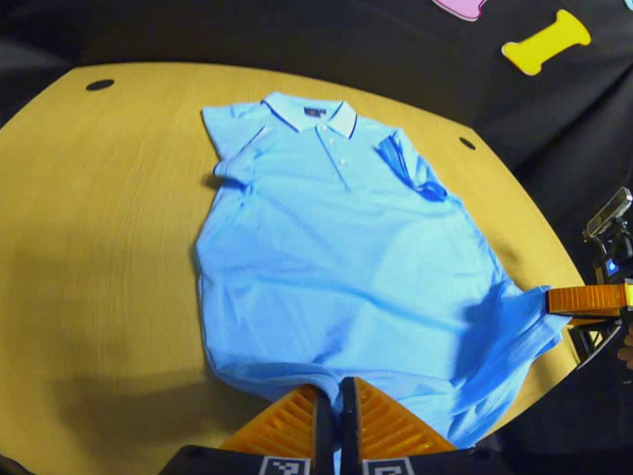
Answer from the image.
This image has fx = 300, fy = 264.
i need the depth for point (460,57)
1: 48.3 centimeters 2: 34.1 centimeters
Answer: 1
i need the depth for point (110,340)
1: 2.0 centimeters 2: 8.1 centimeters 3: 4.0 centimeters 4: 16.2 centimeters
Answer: 4
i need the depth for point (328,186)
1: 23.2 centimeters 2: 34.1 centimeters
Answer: 2
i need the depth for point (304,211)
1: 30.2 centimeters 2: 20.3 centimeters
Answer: 1
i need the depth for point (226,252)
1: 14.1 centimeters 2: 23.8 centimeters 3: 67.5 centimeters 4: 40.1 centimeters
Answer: 2
